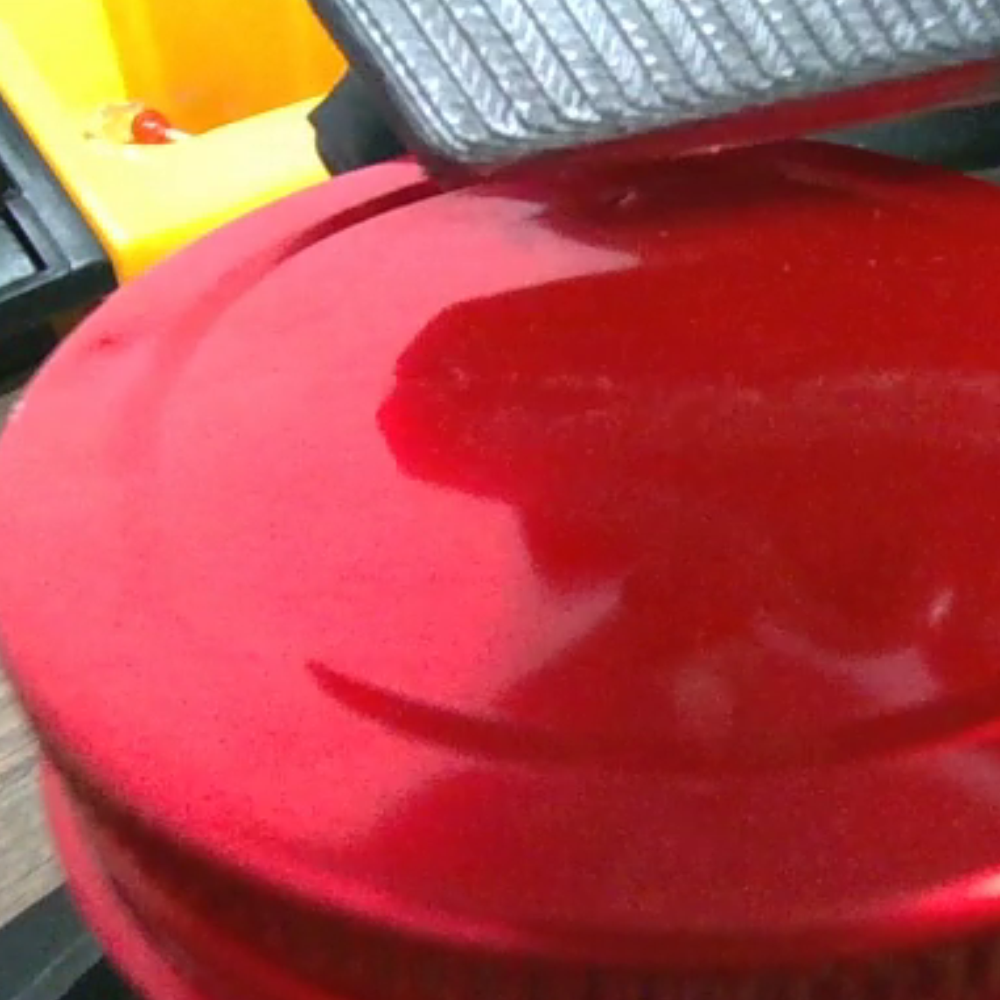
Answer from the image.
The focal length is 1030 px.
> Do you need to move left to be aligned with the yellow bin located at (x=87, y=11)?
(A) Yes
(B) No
A
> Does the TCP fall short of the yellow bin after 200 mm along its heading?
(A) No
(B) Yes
B
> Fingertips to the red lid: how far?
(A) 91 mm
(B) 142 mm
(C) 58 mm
C
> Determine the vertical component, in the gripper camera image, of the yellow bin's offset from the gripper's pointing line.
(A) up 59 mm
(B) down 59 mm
A
